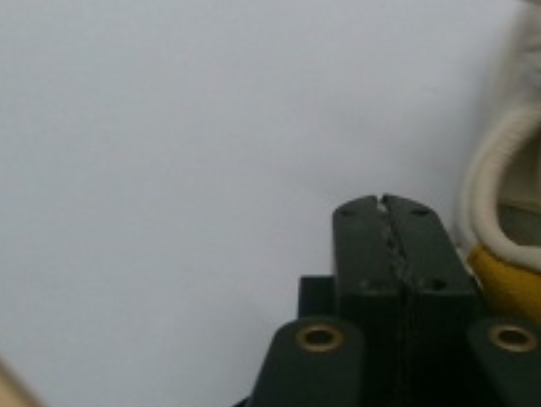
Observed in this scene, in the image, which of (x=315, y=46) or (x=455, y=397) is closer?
(x=455, y=397)

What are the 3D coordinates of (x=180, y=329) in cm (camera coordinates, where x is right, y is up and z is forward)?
(-2.3, -3.4, 15.6)

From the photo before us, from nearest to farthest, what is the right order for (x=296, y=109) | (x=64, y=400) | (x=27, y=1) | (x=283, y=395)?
(x=283, y=395), (x=64, y=400), (x=296, y=109), (x=27, y=1)

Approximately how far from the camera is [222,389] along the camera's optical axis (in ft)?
0.476

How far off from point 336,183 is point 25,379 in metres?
0.100

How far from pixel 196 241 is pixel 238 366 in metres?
0.039

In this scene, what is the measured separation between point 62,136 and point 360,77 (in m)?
0.101

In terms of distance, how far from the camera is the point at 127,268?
0.169 meters

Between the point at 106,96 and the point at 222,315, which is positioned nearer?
the point at 222,315

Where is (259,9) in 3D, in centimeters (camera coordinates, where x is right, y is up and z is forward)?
(-0.3, 7.3, 21.7)

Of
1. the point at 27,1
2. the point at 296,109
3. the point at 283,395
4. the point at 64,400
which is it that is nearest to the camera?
the point at 283,395

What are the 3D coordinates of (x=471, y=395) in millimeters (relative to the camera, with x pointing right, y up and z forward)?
(24, -23, 67)

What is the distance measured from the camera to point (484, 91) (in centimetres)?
18.0

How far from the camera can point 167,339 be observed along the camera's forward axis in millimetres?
155

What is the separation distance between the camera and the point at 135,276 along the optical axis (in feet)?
0.547

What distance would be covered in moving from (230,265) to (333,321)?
90 mm

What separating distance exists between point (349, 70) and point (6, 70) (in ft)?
0.414

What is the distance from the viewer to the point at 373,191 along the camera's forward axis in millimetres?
167

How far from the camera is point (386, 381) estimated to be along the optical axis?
0.076 meters

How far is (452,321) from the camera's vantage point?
0.074 meters

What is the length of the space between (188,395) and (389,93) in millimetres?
110

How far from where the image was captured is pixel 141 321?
0.159m

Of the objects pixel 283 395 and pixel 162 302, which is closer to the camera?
pixel 283 395
